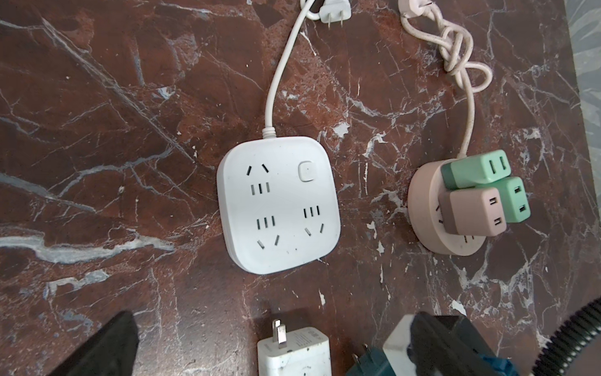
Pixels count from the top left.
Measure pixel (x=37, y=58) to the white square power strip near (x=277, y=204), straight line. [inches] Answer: Best guess: 7.8 inches.
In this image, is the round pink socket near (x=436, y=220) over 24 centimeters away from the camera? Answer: Yes.
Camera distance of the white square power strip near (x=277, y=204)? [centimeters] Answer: 22.1 centimeters.
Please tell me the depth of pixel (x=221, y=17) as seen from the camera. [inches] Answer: Estimated at 9.5 inches.
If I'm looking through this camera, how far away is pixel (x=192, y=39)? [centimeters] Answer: I'd say 22.8 centimeters.
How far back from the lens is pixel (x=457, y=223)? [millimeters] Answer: I'd say 295 millimeters.
